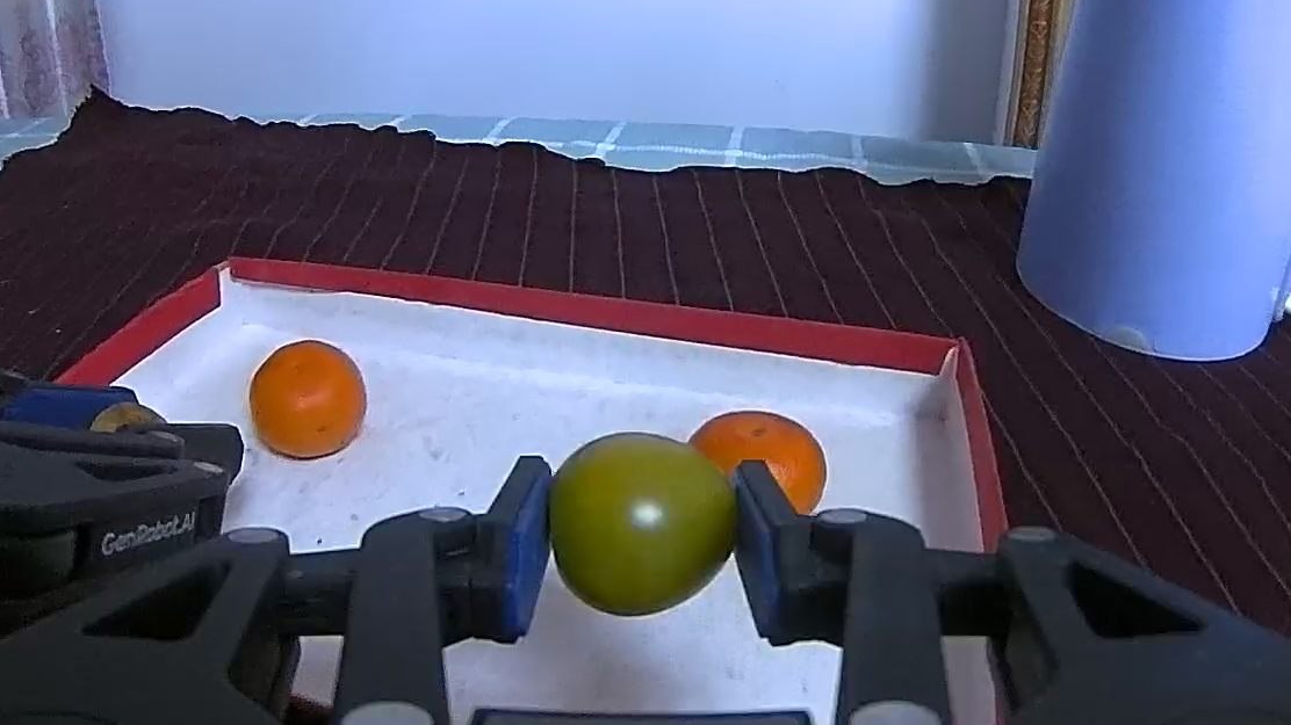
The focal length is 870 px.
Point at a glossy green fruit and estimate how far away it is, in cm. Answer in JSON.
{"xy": [640, 516], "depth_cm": 12.5}
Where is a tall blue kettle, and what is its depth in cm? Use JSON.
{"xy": [1175, 214], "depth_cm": 34.1}
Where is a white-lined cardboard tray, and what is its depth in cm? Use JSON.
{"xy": [478, 375], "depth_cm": 34.3}
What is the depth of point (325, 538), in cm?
25.7
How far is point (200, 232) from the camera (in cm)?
47.3
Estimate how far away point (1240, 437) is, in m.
0.29
